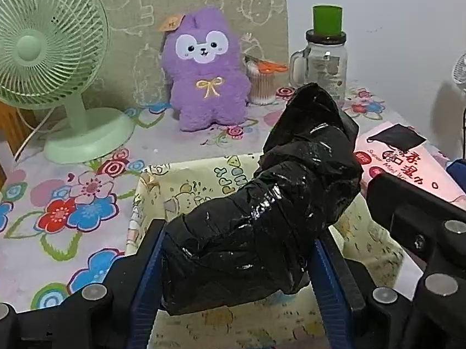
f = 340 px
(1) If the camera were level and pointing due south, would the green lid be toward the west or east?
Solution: West.
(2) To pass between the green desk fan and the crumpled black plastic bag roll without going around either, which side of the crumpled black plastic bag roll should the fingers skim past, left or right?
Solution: Left.
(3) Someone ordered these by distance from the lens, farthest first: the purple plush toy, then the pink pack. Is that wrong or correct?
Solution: Correct.
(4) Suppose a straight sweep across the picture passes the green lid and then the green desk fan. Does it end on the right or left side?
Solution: Left.
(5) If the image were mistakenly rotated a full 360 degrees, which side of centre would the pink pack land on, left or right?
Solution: Right.
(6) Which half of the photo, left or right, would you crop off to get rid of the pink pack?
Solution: Right.
